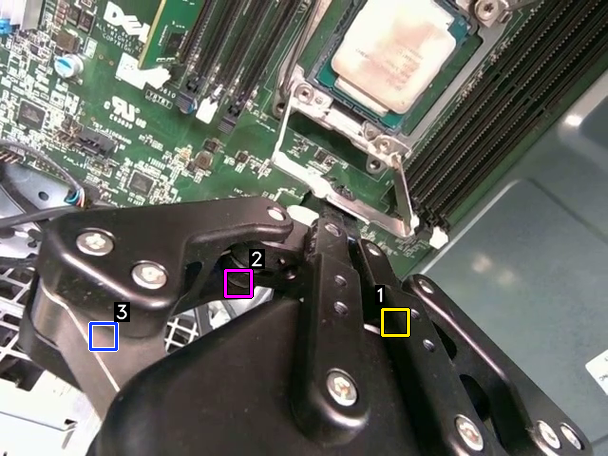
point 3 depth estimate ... 7 cm
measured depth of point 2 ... 11 cm
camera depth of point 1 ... 9 cm
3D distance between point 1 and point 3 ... 6 cm
